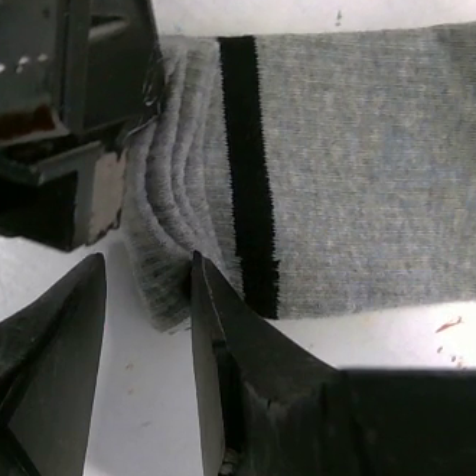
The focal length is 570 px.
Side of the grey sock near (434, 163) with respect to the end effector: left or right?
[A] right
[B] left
A
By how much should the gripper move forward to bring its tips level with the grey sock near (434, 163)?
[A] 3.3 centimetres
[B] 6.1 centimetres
A
